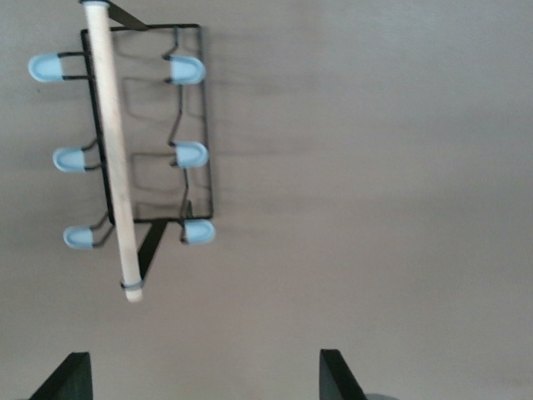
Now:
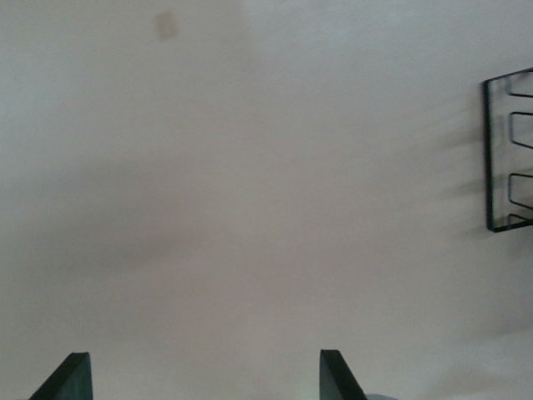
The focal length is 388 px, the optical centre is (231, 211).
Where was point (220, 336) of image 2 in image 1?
[218, 340]
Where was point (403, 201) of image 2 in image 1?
[451, 226]
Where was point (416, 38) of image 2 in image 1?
[511, 44]
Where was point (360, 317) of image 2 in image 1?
[375, 343]
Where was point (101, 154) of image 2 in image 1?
[125, 110]
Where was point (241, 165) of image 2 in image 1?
[283, 153]
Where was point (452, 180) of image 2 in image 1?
[509, 211]
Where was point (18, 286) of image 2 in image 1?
out of view
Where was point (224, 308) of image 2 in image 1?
[229, 310]
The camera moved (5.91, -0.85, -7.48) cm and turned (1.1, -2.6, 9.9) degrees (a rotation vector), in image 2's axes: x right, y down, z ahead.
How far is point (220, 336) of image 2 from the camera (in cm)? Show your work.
In image 1: (218, 340)
Lens distortion: small
Corrected for the turn = (218, 340) rotated by (-1.1, 2.6, -9.9) degrees = (259, 347)
Disparity in x = 259 − 220 = 39 px
Pixels from centre = 259 − 231 = 28 px
Depth = (focal length × move right − pixels from centre × move ahead) / disparity = (388 × 5.91 − 28 × (-7.48)) / 39 = (2293.08 − (-209.44)) / 39 = 2502.52 / 39 = 64.2 cm
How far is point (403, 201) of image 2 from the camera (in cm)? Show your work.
In image 1: (451, 226)
Lens distortion: small
Corrected for the turn = (451, 226) rotated by (-1.1, 2.6, -9.9) degrees = (475, 193)
Disparity in x = 475 − 403 = 72 px
Pixels from centre = 475 − 231 = 244 px
Depth = (focal length × move right − pixels from centre × move ahead) / disparity = (388 × 5.91 − 244 × (-7.48)) / 72 = (2293.08 − (-1825.12)) / 72 = 4118.2 / 72 = 57.2 cm
